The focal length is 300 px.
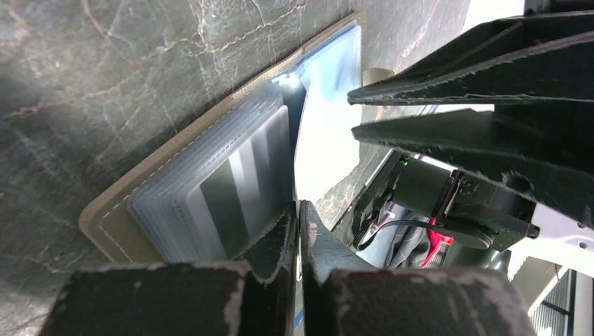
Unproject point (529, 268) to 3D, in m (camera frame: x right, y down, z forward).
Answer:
(0.682, 0.299, 0.900)

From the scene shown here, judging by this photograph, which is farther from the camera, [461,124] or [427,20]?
[427,20]

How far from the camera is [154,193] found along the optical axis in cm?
8.4

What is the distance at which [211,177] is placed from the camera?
0.295ft

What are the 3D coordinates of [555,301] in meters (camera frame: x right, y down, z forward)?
(2.711, 1.414, 3.206)

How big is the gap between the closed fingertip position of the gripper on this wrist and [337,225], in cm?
14.4

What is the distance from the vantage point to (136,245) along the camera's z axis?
0.091 meters

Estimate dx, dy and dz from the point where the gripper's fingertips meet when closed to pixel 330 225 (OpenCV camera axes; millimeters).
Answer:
(27, 31, 117)

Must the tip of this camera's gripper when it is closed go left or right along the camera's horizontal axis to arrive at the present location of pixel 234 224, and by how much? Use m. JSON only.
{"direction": "left", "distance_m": 0.022}

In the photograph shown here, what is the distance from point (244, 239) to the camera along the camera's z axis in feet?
0.374

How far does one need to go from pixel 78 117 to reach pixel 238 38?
54mm

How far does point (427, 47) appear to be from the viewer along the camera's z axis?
1.064 feet

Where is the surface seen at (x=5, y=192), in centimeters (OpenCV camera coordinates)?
(-6.2, 0.5, 6.3)

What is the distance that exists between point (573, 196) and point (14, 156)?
15.8 centimetres

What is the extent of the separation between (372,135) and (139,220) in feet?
0.360

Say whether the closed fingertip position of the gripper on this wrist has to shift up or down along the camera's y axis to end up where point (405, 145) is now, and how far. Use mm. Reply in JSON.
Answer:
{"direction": "up", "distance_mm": 29}

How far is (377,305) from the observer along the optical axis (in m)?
0.031

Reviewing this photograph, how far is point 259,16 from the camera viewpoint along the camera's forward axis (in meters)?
0.104

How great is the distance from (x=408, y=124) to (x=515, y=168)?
0.165 ft

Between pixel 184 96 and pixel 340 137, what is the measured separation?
0.112 metres

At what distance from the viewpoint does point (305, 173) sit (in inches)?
6.23

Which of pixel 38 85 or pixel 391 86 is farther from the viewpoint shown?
pixel 391 86

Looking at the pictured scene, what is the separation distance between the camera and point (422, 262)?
2.440 ft

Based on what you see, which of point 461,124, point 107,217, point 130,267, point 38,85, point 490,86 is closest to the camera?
point 130,267

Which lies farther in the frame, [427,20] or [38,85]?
[427,20]

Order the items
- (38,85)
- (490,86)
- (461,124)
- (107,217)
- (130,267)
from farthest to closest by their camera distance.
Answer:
(461,124) > (490,86) > (107,217) > (38,85) > (130,267)
